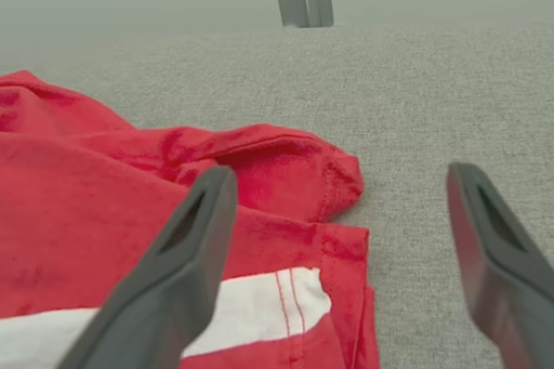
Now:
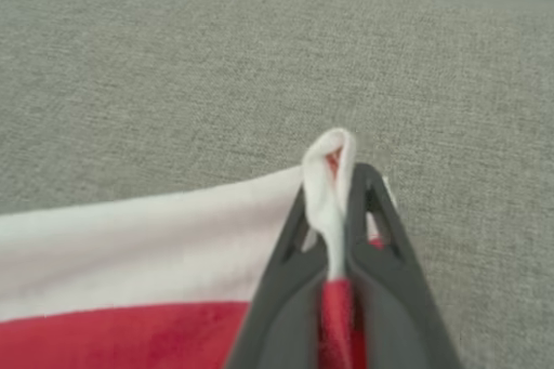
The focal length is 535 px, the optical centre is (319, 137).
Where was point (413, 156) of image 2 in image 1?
[361, 50]
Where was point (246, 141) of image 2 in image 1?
[289, 57]
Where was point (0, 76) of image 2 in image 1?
[164, 58]
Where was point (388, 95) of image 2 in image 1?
[348, 39]
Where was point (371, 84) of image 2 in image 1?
[339, 38]
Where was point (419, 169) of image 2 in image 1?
[364, 53]
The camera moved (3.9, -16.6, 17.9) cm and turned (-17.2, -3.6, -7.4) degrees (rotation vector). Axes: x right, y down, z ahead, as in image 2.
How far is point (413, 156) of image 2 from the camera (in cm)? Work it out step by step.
Same point in image 1: (361, 50)
Lens distortion: small
Corrected for the turn = (361, 50) rotated by (17.2, 3.6, 7.4) degrees = (424, -121)
Shift in y = -121 - 156 = -277 px
Pixels from centre = -121 - 137 = -258 px
Depth = (focal length · move down - pixels from centre · move ahead) / shift = (535 · (-16.6) - (-258) · 17.9) / (-277) = (-8881 - (-4618.2)) / (-277) = -4262.8 / (-277) = 15.4 cm
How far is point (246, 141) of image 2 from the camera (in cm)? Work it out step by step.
Same point in image 1: (289, 57)
Lens distortion: small
Corrected for the turn = (289, 57) rotated by (17.2, 3.6, 7.4) degrees = (344, -121)
Shift in y = -121 - 141 = -262 px
Pixels from centre = -121 - 137 = -258 px
Depth = (focal length · move down - pixels from centre · move ahead) / shift = (535 · (-16.6) - (-258) · 17.9) / (-262) = (-8881 - (-4618.2)) / (-262) = -4262.8 / (-262) = 16.3 cm
